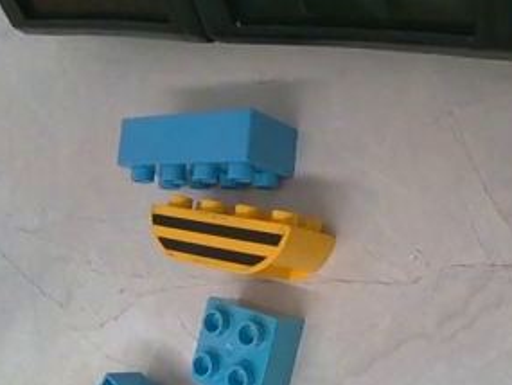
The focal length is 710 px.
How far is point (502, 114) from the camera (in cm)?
23.3
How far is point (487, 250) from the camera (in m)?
0.229
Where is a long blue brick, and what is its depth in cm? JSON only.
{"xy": [229, 150], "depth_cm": 25.1}
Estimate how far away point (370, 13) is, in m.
0.223
